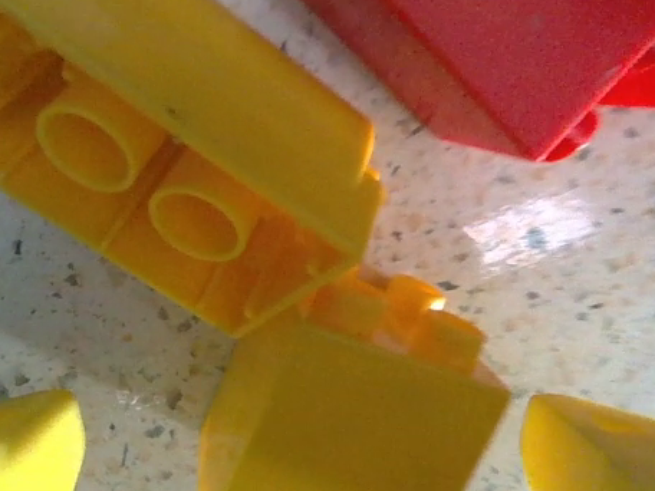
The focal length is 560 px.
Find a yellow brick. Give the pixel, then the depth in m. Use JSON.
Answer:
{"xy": [336, 447], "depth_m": 0.073}

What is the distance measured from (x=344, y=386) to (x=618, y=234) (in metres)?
0.069

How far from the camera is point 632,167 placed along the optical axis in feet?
0.348

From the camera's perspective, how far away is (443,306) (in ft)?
0.348

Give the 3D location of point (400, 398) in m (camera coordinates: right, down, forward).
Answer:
(0.009, 0.019, 0.072)

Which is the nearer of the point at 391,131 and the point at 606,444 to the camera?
the point at 606,444

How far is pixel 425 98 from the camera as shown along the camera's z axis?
8.0cm

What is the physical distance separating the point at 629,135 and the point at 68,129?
0.095 meters

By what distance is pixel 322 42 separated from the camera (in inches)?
3.53

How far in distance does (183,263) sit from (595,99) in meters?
0.057

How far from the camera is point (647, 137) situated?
0.344 ft

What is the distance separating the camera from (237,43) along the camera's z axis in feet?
0.204

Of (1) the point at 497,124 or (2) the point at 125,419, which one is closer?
(1) the point at 497,124

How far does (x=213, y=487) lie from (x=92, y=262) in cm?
4.1

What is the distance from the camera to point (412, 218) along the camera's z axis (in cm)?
10.1

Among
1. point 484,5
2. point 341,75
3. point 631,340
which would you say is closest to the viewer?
point 484,5

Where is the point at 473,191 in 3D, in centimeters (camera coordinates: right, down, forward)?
(2.6, -1.0, 10.2)

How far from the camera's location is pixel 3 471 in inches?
2.73
